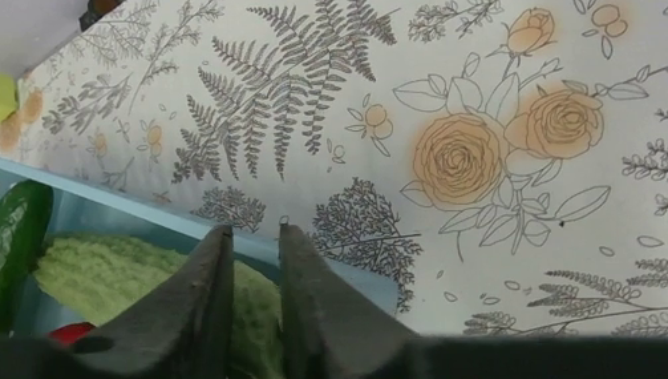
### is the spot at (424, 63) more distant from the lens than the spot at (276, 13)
nope

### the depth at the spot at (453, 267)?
24.1 cm

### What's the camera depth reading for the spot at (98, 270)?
27.0 cm

